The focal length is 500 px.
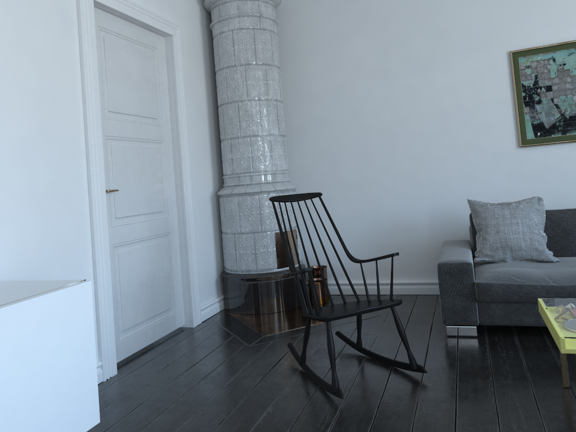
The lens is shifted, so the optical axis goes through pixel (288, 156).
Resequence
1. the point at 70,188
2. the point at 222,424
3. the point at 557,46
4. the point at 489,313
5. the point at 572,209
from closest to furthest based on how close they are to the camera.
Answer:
1. the point at 222,424
2. the point at 70,188
3. the point at 489,313
4. the point at 572,209
5. the point at 557,46

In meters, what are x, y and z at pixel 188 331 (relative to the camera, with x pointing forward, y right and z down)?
(3.84, -0.77, 1.35)

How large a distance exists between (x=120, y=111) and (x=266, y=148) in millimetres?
1329

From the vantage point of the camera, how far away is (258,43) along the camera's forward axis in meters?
4.36

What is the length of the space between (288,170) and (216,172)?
0.70 meters

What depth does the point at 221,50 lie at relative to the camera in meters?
4.41

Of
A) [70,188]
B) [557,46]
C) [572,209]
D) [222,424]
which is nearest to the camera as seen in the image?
[222,424]

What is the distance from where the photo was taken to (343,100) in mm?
4649

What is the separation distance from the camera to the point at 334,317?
2.52 m

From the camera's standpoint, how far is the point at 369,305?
272cm

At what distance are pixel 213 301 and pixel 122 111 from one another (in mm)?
1833

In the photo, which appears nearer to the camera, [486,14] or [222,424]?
[222,424]

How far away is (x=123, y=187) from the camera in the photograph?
3.39 meters

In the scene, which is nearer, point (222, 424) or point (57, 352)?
point (57, 352)

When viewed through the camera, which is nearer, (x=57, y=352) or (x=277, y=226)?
(x=57, y=352)

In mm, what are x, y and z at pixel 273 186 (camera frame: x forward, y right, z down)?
(4264, -128, 254)

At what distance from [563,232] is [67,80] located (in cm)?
355

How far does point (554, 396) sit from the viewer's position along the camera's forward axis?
2293 mm

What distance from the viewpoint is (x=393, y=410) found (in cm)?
228

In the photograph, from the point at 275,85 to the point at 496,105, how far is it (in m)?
1.91

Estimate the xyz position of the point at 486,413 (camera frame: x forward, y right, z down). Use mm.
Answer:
(2189, 876, 1135)

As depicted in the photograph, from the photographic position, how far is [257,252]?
13.7 feet

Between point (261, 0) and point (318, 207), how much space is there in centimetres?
197
